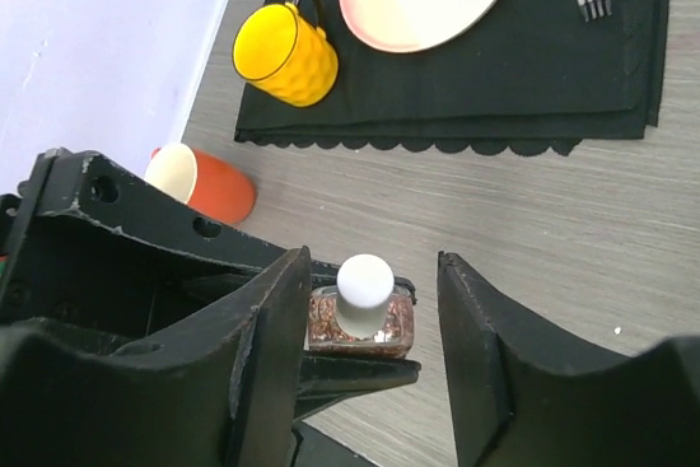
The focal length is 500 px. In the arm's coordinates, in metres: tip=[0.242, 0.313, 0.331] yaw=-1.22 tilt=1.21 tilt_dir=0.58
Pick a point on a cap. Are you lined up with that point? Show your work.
Cap: at (365, 281)
Where the gripper would land, going straight down: (370, 265)
Gap right in the picture: about 0.007 m
Gap up in the picture: about -0.007 m
Picture right, in the arm's axes = (cos(yaw), sin(yaw)) = (cos(-1.22), sin(-1.22)) = (0.344, -0.939)
Picture up, in the arm's axes = (-sin(yaw), cos(yaw)) = (0.939, 0.344)
Move = gap right * picture right + gap up * picture up = 0.007 * (0.344, -0.939) + (-0.007) * (0.939, 0.344) = (-0.004, -0.009) m
New position = tip + move = (0.242, 0.313) + (-0.004, -0.009) = (0.238, 0.304) m
Distance to move = sqrt((-0.004)^2 + (-0.009)^2) = 0.010 m
Lined up (within 0.02 m)? 0.010 < 0.02, so yes
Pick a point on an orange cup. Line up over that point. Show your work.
Orange cup: at (190, 174)
Where the gripper would land, going straight down: (370, 265)
Gap right in the picture: about -0.359 m
Gap up in the picture: about 0.152 m
Picture right, in the arm's axes = (cos(yaw), sin(yaw)) = (cos(-1.22), sin(-1.22)) = (0.344, -0.939)
Picture up, in the arm's axes = (-sin(yaw), cos(yaw)) = (0.939, 0.344)
Move = gap right * picture right + gap up * picture up = -0.359 * (0.344, -0.939) + 0.152 * (0.939, 0.344) = (0.019, 0.389) m
New position = tip + move = (0.242, 0.313) + (0.019, 0.389) = (0.261, 0.702) m
Distance to move = sqrt(0.019^2 + 0.389^2) = 0.389 m
Lined up to begin with (within 0.02 m)? 0.389 >= 0.02, so no
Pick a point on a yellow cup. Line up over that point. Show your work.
Yellow cup: at (285, 59)
Where the gripper would land, going straight down: (370, 265)
Gap right in the picture: about -0.226 m
Gap up in the picture: about 0.249 m
Picture right, in the arm's axes = (cos(yaw), sin(yaw)) = (cos(-1.22), sin(-1.22)) = (0.344, -0.939)
Picture up, in the arm's axes = (-sin(yaw), cos(yaw)) = (0.939, 0.344)
Move = gap right * picture right + gap up * picture up = -0.226 * (0.344, -0.939) + 0.249 * (0.939, 0.344) = (0.156, 0.298) m
New position = tip + move = (0.242, 0.313) + (0.156, 0.298) = (0.398, 0.611) m
Distance to move = sqrt(0.156^2 + 0.298^2) = 0.336 m
Lined up to begin with (within 0.02 m)? 0.336 >= 0.02, so no
